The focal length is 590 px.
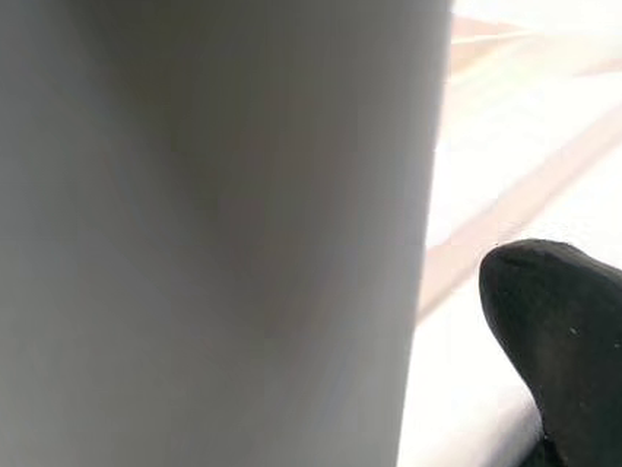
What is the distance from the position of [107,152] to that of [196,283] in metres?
0.02

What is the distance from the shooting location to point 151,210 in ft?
0.20

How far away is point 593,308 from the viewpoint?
3.01 inches

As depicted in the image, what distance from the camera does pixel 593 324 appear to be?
0.07 m

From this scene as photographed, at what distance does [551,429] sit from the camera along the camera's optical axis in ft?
0.25

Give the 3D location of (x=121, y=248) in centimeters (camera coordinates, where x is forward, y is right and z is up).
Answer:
(5.9, -2.0, -0.2)

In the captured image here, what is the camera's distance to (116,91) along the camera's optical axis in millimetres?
57

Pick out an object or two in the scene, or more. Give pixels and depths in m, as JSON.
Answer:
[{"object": "leg", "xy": [162, 191], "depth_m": 0.060}]

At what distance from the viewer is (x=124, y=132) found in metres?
0.06

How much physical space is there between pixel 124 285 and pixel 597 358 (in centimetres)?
5.5

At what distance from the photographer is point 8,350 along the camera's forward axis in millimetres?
60

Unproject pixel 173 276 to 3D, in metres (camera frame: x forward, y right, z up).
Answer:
(0.062, -0.015, -0.005)

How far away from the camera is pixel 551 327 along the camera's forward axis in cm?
8.0
